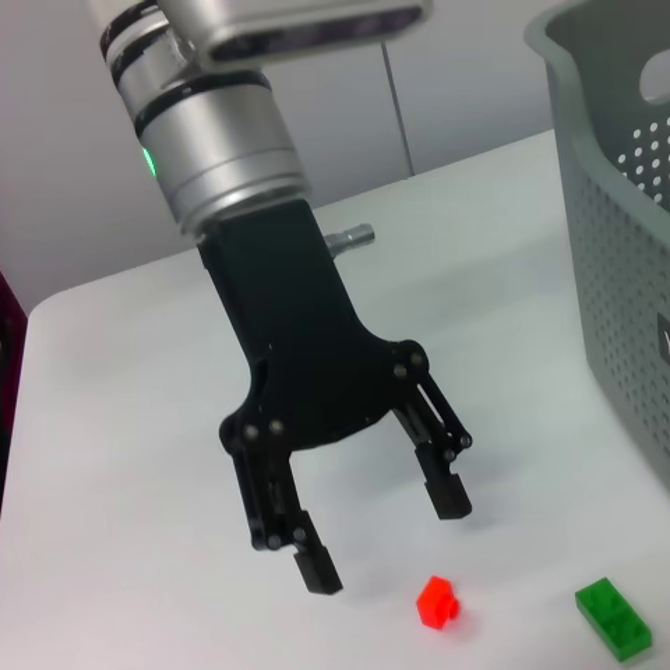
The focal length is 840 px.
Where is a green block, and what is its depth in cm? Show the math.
Position in the image: (603, 606)
Edges: (597, 631), (629, 606)
Span in pixels = √((629 - 597)² + (631 - 606)²) = 41 px
Actual span ≈ 1.6 cm
Distance = focal length × actual span / span in pixels = 840 × 1.6 / 41 = 32.8 cm
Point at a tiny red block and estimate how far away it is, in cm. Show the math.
Position in the image: (438, 607)
Edges: (427, 624), (451, 585)
Span in pixels = √((451 - 427)² + (624 - 585)²) = 46 px
Actual span ≈ 1.9 cm
Distance = focal length × actual span / span in pixels = 840 × 1.9 / 46 = 34.7 cm
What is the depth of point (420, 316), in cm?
56.1
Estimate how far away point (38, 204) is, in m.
0.735
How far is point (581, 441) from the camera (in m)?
0.438
